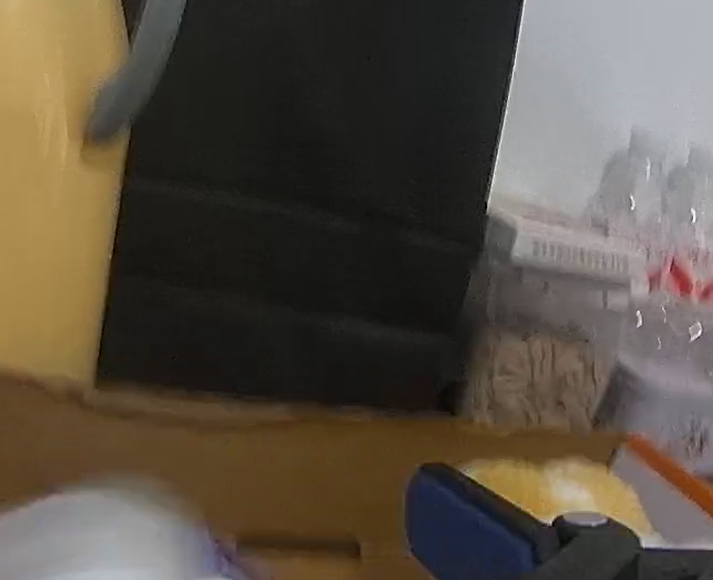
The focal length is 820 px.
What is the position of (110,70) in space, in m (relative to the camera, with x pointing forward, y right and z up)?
(0.345, -0.106, 0.098)

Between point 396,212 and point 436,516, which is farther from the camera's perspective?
point 396,212

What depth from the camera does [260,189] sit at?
49.4cm

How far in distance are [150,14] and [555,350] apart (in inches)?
13.37

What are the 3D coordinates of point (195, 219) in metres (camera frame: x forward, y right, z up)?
(0.489, -0.096, 0.042)

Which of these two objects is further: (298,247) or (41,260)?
(298,247)

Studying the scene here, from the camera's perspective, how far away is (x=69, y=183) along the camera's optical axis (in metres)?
0.34

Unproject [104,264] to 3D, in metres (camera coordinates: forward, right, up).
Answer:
(0.388, -0.123, 0.013)

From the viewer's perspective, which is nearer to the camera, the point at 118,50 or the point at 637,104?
the point at 118,50

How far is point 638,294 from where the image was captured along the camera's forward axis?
0.52m

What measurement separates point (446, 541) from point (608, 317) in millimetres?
426

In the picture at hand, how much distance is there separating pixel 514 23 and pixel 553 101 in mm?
157

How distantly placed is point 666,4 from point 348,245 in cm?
35.7

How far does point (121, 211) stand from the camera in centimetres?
47.9

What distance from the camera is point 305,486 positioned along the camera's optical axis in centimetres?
34.9

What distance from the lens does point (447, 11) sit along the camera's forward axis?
481 mm

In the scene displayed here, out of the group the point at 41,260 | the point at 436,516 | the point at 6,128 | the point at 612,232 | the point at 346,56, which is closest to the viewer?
the point at 436,516

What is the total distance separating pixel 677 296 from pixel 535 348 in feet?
0.58

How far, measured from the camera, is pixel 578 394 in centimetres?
54.2

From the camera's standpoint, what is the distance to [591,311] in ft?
1.72

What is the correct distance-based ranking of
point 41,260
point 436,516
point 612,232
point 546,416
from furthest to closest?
point 612,232 → point 546,416 → point 41,260 → point 436,516

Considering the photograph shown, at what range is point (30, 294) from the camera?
347 millimetres

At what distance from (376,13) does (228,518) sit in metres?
0.30
